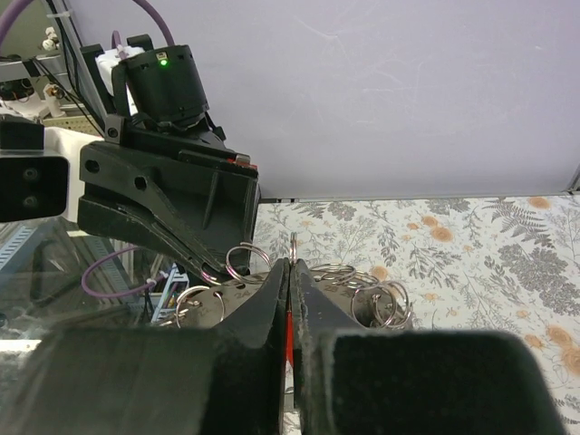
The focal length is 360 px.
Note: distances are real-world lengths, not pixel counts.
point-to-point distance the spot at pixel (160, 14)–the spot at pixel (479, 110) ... 0.616 m
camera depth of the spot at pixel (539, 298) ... 0.541 m
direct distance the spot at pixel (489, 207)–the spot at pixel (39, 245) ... 0.937 m
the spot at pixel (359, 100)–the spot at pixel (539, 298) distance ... 0.459 m
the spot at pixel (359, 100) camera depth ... 0.687 m
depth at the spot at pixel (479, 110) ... 0.690 m
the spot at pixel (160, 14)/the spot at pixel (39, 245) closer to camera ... the spot at pixel (160, 14)
